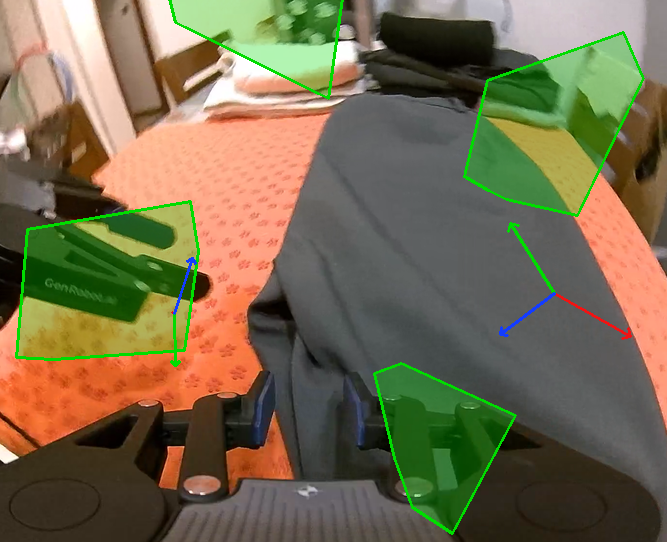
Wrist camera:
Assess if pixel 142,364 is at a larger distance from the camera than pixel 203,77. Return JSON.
{"answer": false}
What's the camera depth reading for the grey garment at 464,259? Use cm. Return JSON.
{"answer_cm": 26.1}
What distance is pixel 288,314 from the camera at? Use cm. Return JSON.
{"answer_cm": 24.4}
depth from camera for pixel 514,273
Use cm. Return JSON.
{"answer_cm": 24.8}
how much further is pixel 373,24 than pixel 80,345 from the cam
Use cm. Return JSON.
{"answer_cm": 60.9}
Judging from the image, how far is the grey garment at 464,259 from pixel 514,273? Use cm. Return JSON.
{"answer_cm": 4.1}
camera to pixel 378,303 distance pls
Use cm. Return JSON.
{"answer_cm": 23.1}
